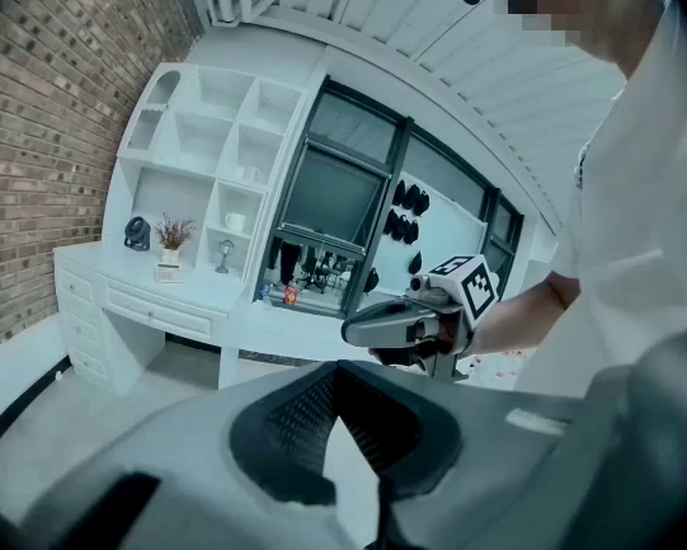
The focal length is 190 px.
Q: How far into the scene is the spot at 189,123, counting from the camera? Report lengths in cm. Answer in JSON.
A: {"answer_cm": 77.2}
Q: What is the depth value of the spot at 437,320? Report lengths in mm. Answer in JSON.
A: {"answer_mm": 205}
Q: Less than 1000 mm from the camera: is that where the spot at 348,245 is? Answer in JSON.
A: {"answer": false}
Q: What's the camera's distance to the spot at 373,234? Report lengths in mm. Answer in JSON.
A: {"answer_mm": 1781}
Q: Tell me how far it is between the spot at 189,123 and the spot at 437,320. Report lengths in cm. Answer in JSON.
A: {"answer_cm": 154.0}
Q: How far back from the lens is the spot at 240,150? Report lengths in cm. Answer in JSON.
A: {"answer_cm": 94.9}
